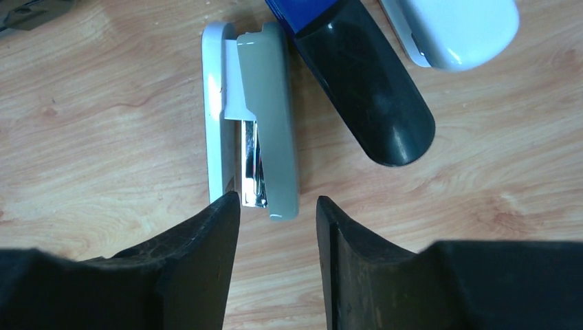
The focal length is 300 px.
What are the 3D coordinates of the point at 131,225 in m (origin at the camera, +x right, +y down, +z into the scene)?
(-0.114, 0.045, 0.213)

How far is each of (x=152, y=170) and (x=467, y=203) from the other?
0.200 m

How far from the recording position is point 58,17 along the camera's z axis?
159 mm

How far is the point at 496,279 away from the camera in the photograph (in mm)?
31

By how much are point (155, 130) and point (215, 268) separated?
0.116 meters

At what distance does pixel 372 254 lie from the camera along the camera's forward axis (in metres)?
0.073

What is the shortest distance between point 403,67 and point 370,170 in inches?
3.38

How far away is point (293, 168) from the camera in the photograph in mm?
151

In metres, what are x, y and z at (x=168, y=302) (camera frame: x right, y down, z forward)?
(-0.025, 0.029, 0.061)

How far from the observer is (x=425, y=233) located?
191mm

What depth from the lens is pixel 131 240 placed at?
8.62 inches

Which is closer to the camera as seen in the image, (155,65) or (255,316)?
(155,65)

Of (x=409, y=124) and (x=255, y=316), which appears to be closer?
(x=409, y=124)

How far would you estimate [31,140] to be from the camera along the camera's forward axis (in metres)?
0.193

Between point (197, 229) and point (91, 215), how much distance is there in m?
0.166

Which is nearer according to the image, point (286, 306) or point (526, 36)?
point (526, 36)

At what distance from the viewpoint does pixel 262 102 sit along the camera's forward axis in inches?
5.44

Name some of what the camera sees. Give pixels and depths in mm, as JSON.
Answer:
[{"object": "dark blue stapler", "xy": [364, 89], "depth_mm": 102}, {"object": "grey-olive stapler", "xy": [265, 117], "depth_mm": 141}]
